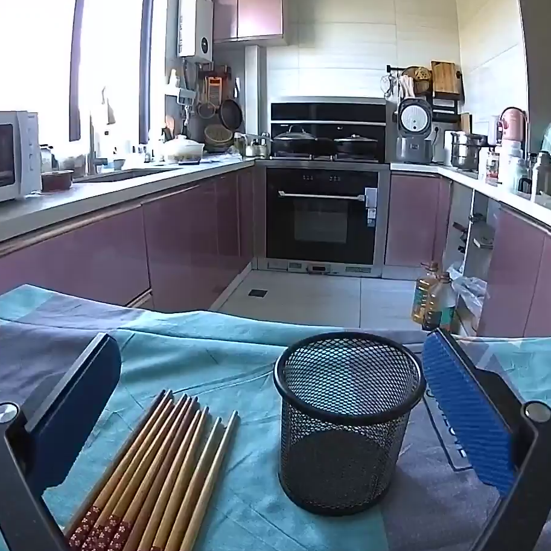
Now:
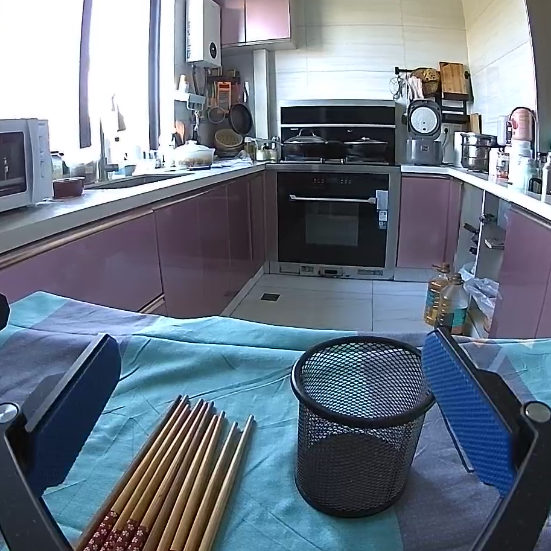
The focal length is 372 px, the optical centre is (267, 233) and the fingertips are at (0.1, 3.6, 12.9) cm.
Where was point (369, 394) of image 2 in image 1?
[354, 391]
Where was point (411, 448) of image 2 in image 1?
[396, 445]
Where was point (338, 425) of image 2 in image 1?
[322, 422]
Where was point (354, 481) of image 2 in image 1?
[338, 479]
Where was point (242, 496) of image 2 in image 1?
[225, 492]
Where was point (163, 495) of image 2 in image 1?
[146, 491]
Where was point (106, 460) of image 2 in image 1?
[90, 455]
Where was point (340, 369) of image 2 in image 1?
[325, 365]
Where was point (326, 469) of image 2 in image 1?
[311, 466]
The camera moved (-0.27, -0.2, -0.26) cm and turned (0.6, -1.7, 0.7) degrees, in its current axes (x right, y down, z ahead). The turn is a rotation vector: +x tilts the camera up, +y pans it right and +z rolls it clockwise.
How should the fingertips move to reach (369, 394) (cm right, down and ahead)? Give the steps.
Match in image 1: (354, 391)
Lens distortion: too large to triangulate
Depth by eye ≈ 22.0 cm
Right of the camera ≈ 6.6 cm
Down from the camera ≈ 10.6 cm
Offset = (right, down, depth) - fingertips = (6.6, 10.6, 22.0) - (0.1, 3.6, 12.9) = (6.5, 7.0, 9.1) cm
Between the fingers? no
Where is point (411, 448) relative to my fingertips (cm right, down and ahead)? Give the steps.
Match in image 1: (396, 445)
Lens distortion: too large to triangulate
Depth by eye ≈ 18.6 cm
Right of the camera ≈ 8.8 cm
Down from the camera ≈ 13.1 cm
Offset = (right, down, depth) - fingertips = (8.8, 13.1, 18.6) - (0.1, 3.6, 12.9) = (8.7, 9.5, 5.7) cm
Between the fingers? no
